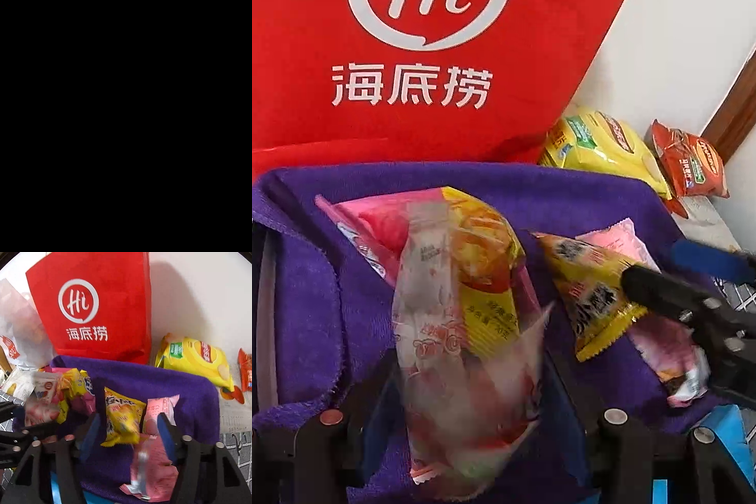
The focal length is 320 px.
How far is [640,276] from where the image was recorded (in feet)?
0.446

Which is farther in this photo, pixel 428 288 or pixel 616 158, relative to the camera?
pixel 616 158

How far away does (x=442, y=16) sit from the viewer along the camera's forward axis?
0.130 meters

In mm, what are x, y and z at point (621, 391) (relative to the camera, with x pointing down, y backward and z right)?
(86, -176, 76)

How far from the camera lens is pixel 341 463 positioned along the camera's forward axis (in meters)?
0.056

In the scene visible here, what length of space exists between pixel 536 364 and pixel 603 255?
95 mm

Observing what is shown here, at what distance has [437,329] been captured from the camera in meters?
0.099

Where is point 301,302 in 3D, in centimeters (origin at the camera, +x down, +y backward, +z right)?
(2.6, -14.2, -10.8)

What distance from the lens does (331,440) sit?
0.058m

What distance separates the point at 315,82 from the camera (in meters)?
0.132

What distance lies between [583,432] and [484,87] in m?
0.185

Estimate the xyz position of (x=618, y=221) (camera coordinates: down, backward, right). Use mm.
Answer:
(-29, -276, 106)

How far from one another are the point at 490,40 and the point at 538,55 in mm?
33

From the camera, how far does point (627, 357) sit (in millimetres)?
193

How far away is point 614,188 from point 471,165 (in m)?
0.137

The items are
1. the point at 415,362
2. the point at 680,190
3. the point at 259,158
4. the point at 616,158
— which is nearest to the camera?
the point at 415,362

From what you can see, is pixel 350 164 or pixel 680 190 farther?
pixel 680 190

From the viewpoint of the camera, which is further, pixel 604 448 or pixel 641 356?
pixel 641 356

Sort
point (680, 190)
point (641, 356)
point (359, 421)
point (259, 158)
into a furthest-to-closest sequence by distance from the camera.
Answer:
1. point (680, 190)
2. point (641, 356)
3. point (259, 158)
4. point (359, 421)

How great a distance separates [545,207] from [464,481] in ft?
0.665

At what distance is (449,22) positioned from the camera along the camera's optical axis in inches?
5.29

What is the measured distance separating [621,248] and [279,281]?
0.757 feet

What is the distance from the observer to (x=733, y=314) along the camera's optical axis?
9.5 centimetres
